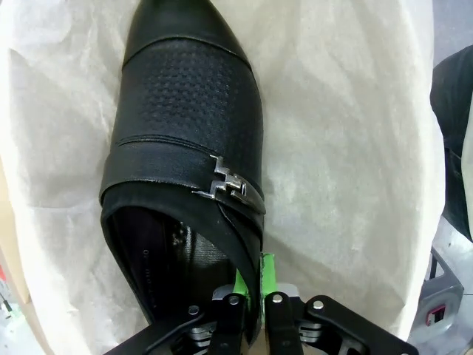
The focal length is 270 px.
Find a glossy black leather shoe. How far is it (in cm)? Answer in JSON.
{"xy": [181, 194], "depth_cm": 11.3}
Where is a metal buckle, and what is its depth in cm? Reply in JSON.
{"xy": [240, 188], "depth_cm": 12.6}
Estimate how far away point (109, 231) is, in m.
0.121
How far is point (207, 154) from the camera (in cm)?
12.4
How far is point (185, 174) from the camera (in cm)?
11.7
